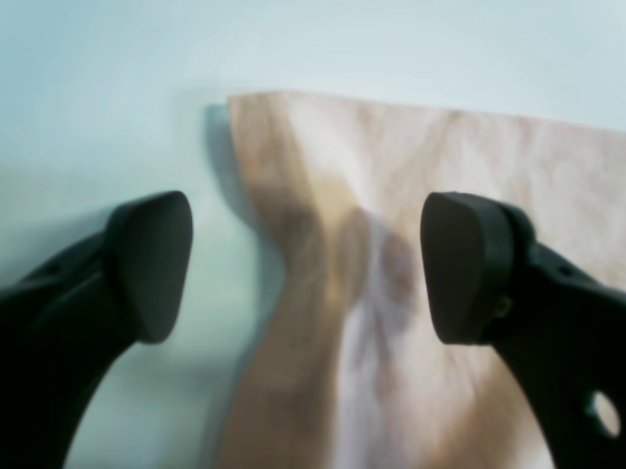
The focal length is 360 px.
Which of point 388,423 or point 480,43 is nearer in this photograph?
point 388,423

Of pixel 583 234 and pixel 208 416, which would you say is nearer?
pixel 208 416

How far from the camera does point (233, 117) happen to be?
142mm

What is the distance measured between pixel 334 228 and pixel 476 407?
8.1cm

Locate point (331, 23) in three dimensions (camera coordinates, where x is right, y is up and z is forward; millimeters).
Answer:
(9, 99, 166)

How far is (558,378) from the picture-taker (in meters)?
0.07

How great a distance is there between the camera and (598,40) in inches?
7.51

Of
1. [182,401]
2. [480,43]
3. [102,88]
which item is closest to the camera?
[182,401]

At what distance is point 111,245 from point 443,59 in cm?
16.9

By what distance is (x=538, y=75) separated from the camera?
17.7 centimetres

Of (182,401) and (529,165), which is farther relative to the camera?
(529,165)

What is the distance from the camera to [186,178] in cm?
13.5

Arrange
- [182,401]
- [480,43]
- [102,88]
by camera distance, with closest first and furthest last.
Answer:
[182,401], [102,88], [480,43]

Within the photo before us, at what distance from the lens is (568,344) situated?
65 millimetres

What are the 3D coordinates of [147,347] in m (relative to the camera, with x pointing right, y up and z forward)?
(-0.053, -0.036, 0.113)

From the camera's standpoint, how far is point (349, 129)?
15.0cm

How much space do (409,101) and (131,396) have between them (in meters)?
0.16

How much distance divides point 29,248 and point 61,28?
0.09 m

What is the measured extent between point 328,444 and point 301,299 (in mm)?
46

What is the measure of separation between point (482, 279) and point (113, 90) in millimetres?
148

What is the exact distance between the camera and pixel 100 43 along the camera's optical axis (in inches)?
5.72

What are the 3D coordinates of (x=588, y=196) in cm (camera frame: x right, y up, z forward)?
(12.6, 1.8, 16.1)

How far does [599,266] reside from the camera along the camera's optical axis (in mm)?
151
